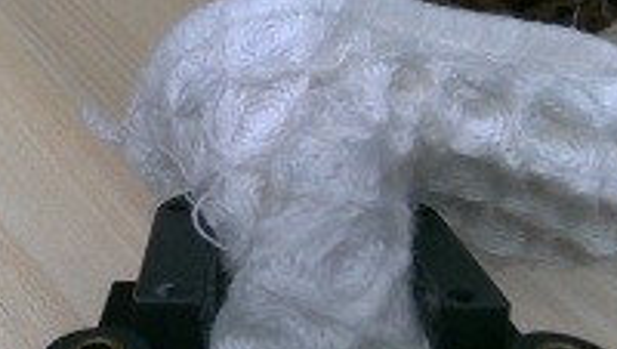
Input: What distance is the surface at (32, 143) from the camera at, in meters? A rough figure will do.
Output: 0.16 m.
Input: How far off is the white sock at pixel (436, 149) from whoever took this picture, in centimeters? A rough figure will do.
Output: 9 cm.
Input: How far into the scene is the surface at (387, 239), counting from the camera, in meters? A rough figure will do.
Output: 0.08 m.
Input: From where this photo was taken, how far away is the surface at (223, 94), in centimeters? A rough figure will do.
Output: 9 cm.
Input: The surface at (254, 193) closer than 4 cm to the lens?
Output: No.
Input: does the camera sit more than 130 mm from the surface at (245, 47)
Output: No.
